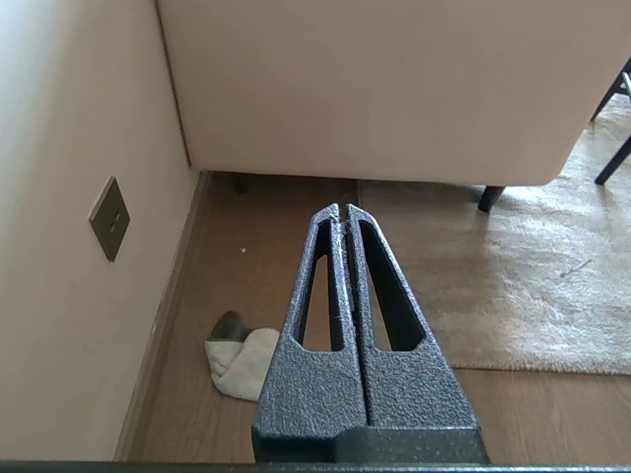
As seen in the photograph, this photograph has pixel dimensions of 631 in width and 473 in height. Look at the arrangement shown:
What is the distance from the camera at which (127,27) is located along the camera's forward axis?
1.987ft

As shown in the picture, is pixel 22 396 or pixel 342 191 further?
pixel 342 191

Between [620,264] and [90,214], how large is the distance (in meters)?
1.161

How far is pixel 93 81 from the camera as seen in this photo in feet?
1.676

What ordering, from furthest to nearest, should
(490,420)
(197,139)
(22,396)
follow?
1. (197,139)
2. (490,420)
3. (22,396)

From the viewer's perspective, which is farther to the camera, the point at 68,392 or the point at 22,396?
the point at 68,392

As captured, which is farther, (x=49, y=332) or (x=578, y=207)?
(x=578, y=207)

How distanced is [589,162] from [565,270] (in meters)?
0.498

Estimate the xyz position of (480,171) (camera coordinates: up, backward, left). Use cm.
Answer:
(14.7, -98.1, -37.1)

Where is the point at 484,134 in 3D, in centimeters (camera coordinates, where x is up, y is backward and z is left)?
(21.4, -90.9, -35.3)

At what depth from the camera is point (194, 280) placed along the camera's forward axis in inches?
37.65

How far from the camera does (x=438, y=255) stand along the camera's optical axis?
40.94 inches

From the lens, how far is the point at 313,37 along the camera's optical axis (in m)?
0.758

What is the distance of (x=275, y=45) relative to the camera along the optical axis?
2.518ft

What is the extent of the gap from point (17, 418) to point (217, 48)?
2.113ft

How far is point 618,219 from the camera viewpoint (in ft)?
3.837

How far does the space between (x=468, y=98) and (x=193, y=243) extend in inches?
26.32

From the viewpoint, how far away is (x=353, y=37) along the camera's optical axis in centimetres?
75.8

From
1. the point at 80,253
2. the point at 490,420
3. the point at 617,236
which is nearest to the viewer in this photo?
the point at 80,253

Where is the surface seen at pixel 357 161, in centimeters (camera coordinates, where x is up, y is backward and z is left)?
(16.7, -96.0, -9.1)

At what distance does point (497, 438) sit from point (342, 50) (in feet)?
2.466

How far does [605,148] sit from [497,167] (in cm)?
68.9

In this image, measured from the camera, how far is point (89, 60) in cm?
50.1
